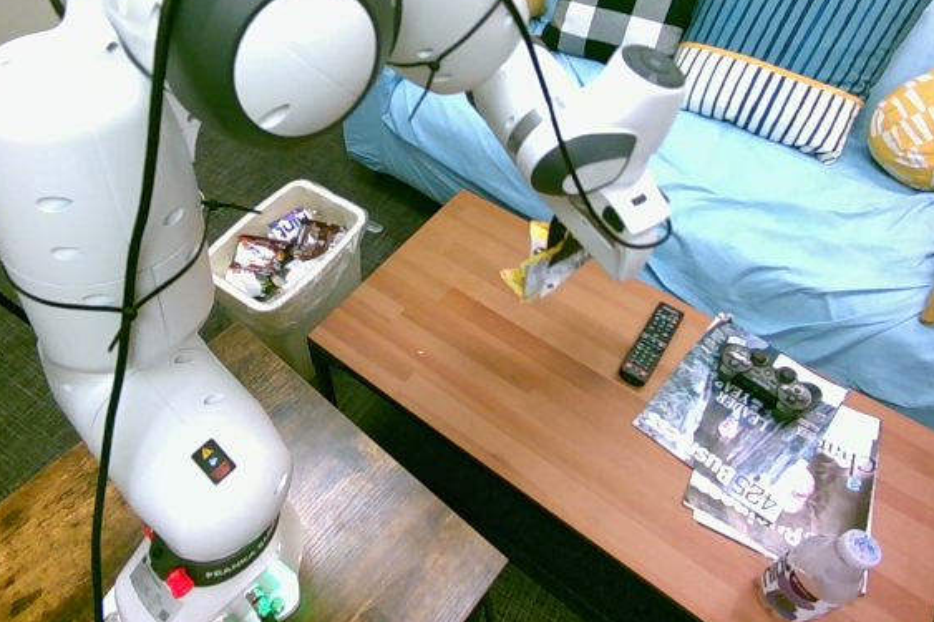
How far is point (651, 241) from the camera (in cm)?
72.0
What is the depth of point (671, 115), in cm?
62.9
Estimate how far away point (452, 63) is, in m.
0.425
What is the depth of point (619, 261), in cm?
73.7
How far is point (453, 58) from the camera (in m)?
0.421
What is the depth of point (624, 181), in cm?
69.1
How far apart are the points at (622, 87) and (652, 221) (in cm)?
17.1
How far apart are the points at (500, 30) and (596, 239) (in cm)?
40.4
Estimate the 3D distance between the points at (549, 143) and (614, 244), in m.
0.204
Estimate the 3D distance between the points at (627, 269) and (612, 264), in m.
0.022
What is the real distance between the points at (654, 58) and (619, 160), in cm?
10.0
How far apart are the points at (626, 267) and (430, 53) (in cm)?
41.8
